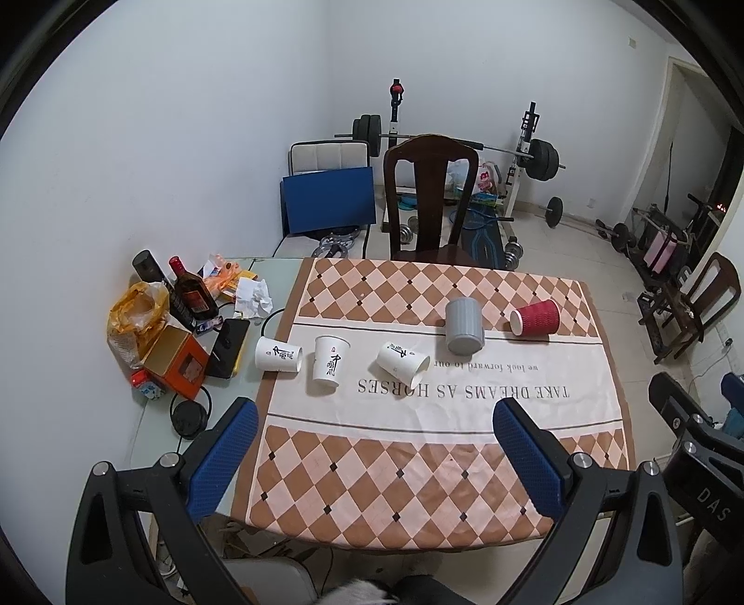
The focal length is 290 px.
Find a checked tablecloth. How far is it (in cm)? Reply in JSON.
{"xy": [418, 465], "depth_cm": 45.9}
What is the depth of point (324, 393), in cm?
55.0
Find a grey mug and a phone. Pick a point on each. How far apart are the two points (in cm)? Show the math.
Grey mug: at (463, 326), depth ≈ 55.5 cm
Phone: at (228, 347), depth ≈ 58.7 cm
Gap across the image ≈ 51.4 cm
Depth gap = 58.7 - 55.5 = 3.2 cm
Distance = sqrt(gap across the image^2 + depth gap^2) = sqrt(51.4^2 + 3.2^2) = 51.5 cm
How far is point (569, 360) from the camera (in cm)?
57.6
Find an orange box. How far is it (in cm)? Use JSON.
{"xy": [174, 360], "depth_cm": 45.6}
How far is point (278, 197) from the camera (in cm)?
120.7
